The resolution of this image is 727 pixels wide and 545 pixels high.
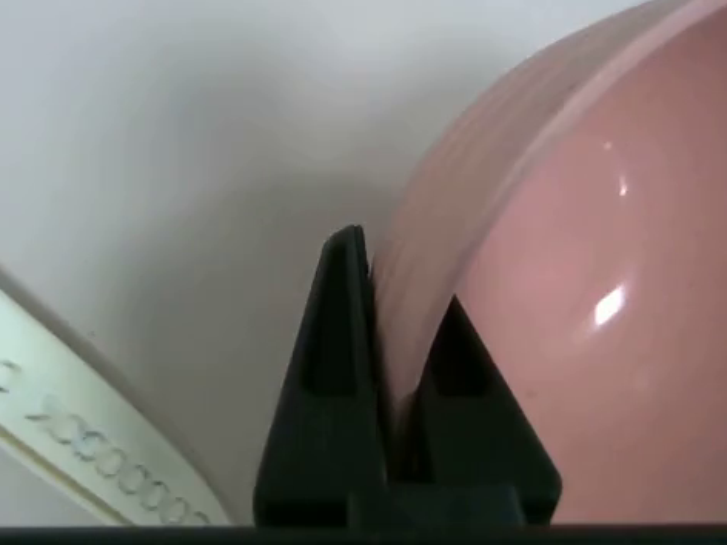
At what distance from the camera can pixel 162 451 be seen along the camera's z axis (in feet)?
0.461

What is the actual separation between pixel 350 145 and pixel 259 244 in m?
0.049

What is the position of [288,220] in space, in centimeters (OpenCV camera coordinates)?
(-2.7, -1.8, 17.5)

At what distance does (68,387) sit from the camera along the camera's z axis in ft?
0.430

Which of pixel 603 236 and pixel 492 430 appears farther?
pixel 603 236

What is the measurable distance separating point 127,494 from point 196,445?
0.076 ft

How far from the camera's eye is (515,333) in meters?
0.152

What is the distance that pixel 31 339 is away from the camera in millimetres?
130

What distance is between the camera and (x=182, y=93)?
0.169 m

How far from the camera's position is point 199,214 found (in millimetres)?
164

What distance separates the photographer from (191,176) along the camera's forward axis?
16.6 cm

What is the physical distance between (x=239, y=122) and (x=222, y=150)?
1.2cm

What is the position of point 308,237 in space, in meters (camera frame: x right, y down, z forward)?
(-0.020, -0.012, 0.177)

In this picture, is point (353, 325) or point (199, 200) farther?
point (199, 200)

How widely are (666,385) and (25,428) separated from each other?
18.3cm

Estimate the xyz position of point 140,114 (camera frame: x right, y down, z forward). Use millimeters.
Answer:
(-74, -52, 163)

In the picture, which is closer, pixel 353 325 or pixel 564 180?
pixel 353 325

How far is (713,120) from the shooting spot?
0.135 metres

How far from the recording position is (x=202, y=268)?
0.161 metres

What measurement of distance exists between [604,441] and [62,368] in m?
0.158

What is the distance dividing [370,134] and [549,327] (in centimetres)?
9.0
